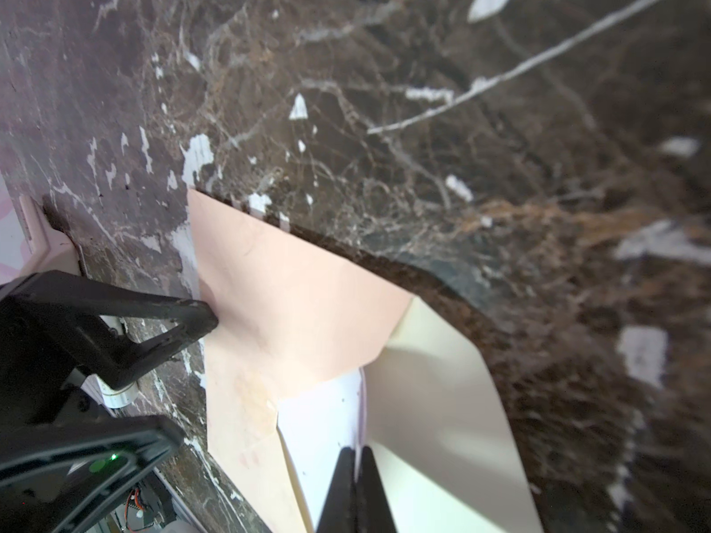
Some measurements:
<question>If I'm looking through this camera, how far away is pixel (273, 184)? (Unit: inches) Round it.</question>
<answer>4</answer>
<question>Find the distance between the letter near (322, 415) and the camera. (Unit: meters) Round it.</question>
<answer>0.11</answer>
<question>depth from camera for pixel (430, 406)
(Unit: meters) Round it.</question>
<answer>0.08</answer>
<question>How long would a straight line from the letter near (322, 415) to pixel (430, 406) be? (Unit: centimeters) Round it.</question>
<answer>5</answer>
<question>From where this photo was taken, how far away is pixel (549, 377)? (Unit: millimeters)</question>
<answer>67</answer>
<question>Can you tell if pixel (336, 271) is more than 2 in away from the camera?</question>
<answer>Yes</answer>
